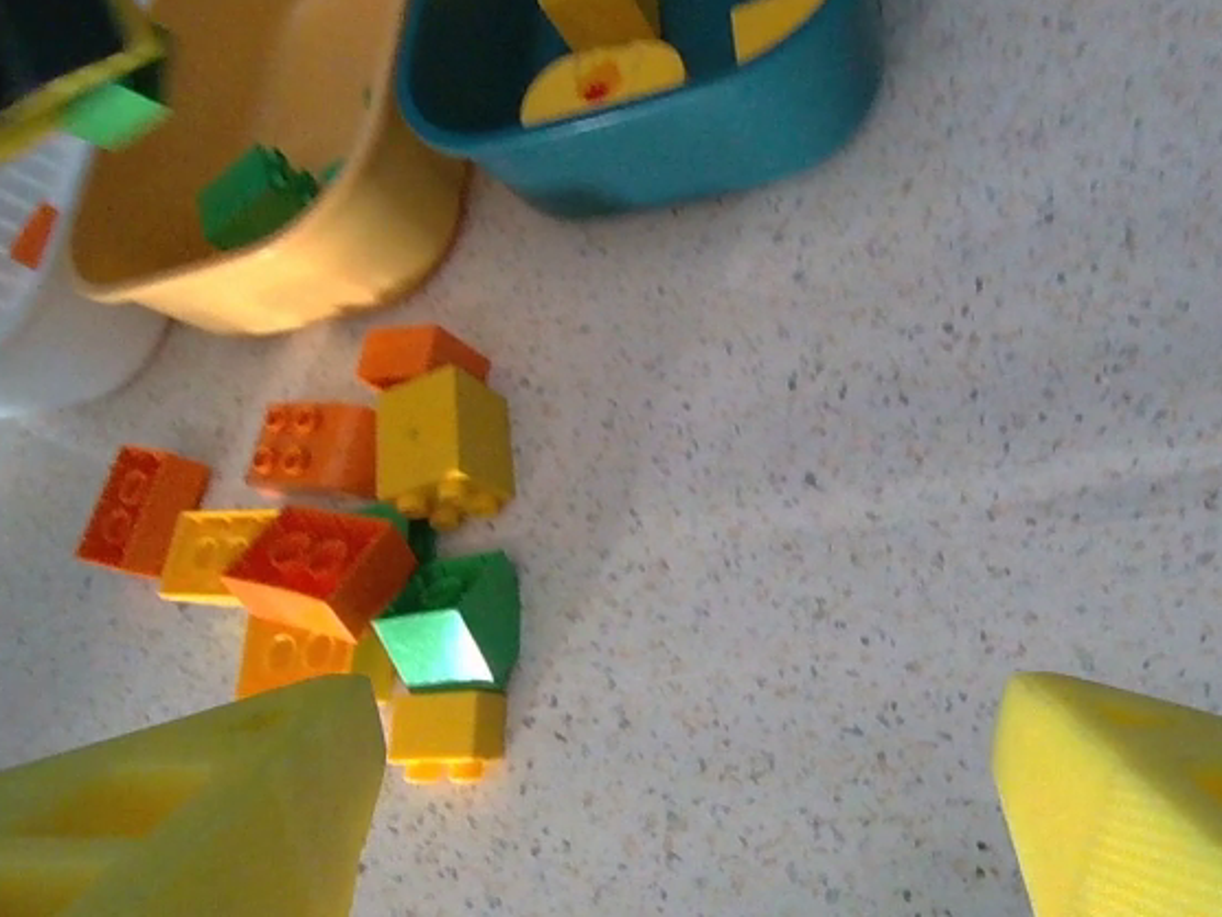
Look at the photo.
Operator: To nest the green lego at pixel column 446, row 632 onto the orange-red lego at pixel column 154, row 483, which horizontal direction must the green lego at pixel column 446, row 632 move as the camera sees it: right or left?
Robot: left
Operator: In a mirror-image copy of this photo, is the green lego at pixel column 446, row 632 to the right or left of the yellow brick at pixel column 209, row 542?
Robot: left
Operator: If the orange-red lego at pixel column 154, row 483 gets towed away from the middle of the image, which side goes last, right or left?
Robot: right
